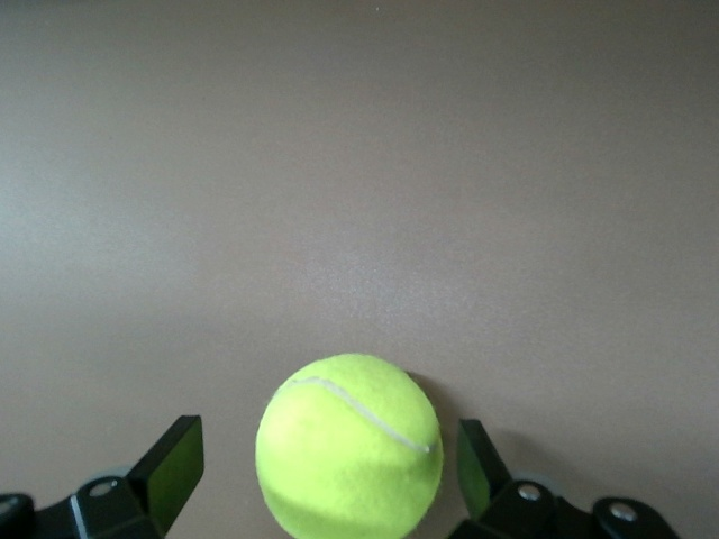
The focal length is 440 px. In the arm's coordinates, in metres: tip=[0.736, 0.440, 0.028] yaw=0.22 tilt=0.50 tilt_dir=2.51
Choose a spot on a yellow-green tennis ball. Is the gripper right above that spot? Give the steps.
Yellow-green tennis ball: pixel (348, 448)
Going straight down, the gripper lands at: (333, 429)
Gap right in the image ≈ 0.012 m
Gap up in the image ≈ -0.005 m
Image right, in the arm's axes = (cos(yaw), sin(yaw)) = (cos(0.22), sin(0.22)) = (0.976, 0.218)
Image up, in the arm's axes = (-sin(yaw), cos(yaw)) = (-0.218, 0.976)
Move = gap right · image right + gap up · image up = 0.012 · (0.976, 0.218) + (-0.005) · (-0.218, 0.976) = (0.013, -0.002) m
Target = tip + move = (0.736, 0.440) + (0.013, -0.002) = (0.749, 0.438) m
Length of the move = √(0.013² + (-0.002)²) = 0.013 m
Lined up (within 0.02 m)? 0.013 < 0.02, so yes
